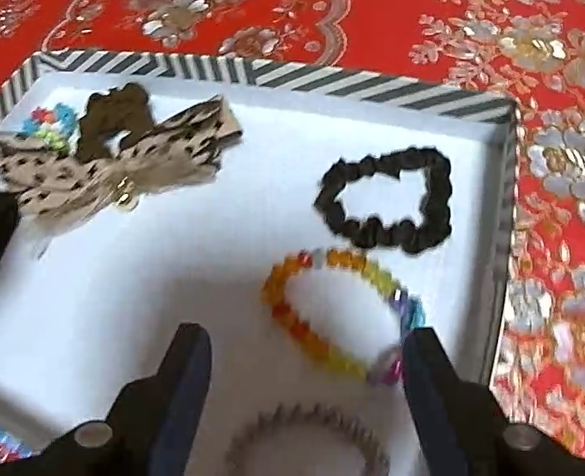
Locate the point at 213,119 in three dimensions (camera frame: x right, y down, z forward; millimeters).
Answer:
(-43, -63, 267)

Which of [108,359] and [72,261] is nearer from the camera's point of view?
[108,359]

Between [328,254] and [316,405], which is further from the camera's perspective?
[328,254]

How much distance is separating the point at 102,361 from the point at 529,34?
341 millimetres

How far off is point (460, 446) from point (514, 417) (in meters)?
0.132

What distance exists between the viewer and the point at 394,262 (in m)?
0.234

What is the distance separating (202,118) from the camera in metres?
0.258

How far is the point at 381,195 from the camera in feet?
0.835

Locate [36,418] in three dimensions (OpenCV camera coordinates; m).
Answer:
(-0.125, 0.090, 0.216)

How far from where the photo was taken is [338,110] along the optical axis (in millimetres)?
282

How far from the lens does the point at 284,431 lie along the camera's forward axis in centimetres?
19.9

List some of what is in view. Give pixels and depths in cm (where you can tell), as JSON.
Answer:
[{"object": "leopard-print hair tie", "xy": [126, 158]}, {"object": "grey bead bracelet", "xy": [308, 469]}, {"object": "black scrunchie", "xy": [387, 200], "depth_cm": 25.3}, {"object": "orange-yellow bead bracelet", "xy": [341, 316]}]

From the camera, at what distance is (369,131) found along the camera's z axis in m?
0.278

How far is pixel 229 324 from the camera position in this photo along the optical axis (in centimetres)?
23.0

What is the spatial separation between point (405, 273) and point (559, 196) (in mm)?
97

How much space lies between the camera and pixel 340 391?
0.206m

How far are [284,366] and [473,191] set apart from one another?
0.420ft
